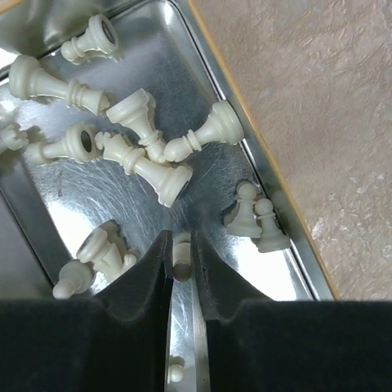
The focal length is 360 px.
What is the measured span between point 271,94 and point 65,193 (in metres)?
0.108

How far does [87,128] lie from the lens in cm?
16.0

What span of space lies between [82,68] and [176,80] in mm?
43

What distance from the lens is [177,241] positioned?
6.63 inches

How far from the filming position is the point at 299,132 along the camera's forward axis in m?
0.168

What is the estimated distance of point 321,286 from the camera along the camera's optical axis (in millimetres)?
165

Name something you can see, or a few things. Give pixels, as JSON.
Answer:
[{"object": "shiny tin", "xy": [264, 176]}]

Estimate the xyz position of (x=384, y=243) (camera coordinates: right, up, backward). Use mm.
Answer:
(92, -24, -176)

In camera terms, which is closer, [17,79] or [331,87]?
[17,79]

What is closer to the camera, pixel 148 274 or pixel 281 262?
pixel 148 274

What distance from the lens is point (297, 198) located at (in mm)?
172

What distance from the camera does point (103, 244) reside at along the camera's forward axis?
15.7cm

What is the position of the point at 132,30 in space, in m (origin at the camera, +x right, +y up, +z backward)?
(-0.029, 0.074, -0.159)

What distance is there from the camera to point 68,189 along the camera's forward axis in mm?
169

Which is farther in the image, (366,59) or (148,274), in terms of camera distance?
(366,59)

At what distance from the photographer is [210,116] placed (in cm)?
15.2

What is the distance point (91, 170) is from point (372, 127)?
0.134 meters

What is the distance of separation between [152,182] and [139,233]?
1.21 inches
